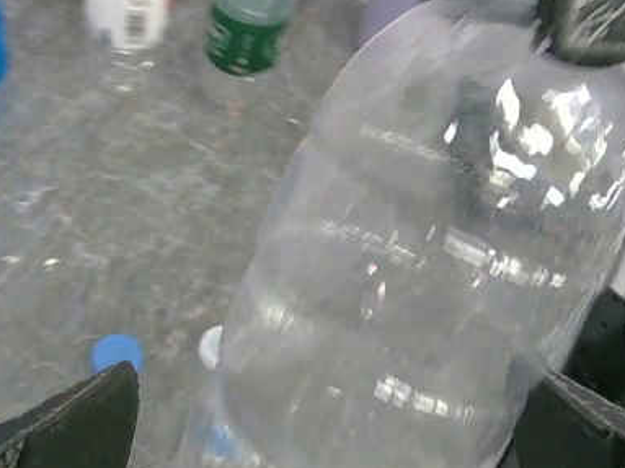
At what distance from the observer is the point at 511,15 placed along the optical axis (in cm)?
10.4

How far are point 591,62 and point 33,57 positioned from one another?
56.3cm

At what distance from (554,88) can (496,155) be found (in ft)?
0.042

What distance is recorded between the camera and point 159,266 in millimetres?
486

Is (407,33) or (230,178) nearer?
(407,33)

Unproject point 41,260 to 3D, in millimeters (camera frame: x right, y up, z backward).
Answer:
(-193, -19, -459)

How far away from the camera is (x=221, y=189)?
1.799 ft

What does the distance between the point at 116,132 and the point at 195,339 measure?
199 mm

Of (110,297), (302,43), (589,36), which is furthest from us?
(302,43)

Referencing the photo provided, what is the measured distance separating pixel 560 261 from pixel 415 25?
46mm

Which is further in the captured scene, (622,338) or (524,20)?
(622,338)

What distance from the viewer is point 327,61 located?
695 millimetres

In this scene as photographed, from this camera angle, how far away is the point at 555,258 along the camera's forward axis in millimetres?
105

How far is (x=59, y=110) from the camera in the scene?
21.37 inches

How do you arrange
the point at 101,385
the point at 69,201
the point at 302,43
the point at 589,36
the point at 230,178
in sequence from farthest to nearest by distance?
the point at 302,43 > the point at 230,178 > the point at 69,201 > the point at 101,385 > the point at 589,36

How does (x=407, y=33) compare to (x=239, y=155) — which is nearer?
(x=407, y=33)

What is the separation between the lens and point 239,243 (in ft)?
1.711

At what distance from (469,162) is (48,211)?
44.2cm

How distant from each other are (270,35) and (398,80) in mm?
455

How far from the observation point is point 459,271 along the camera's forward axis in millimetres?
106

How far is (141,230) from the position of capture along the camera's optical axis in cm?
49.9

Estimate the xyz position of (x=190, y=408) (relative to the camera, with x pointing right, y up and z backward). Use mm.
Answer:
(-84, -119, -429)

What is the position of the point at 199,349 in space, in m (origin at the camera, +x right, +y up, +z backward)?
(-0.081, -0.083, -0.455)
